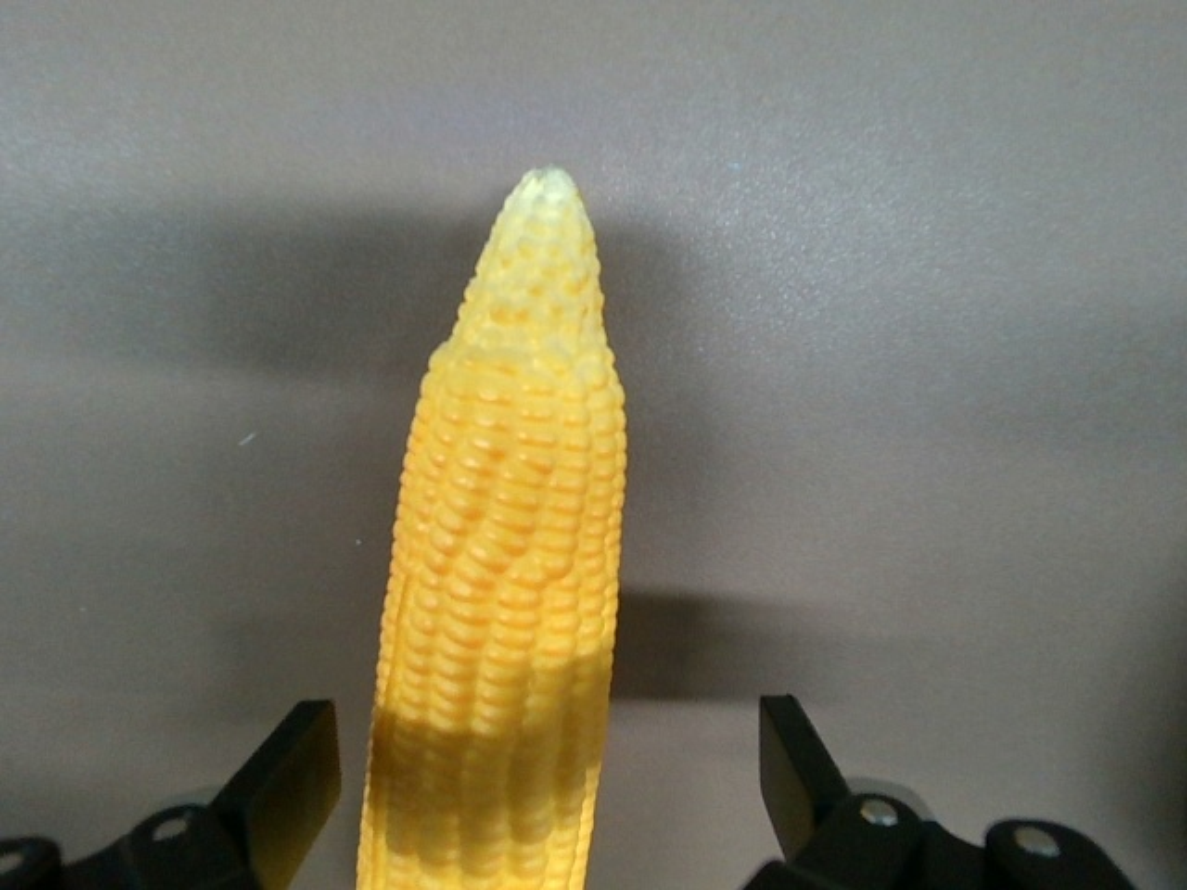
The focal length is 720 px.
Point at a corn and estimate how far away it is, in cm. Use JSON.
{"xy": [496, 638], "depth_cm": 11.8}
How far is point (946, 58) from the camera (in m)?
0.140
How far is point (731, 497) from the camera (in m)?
0.162
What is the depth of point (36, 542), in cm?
16.5
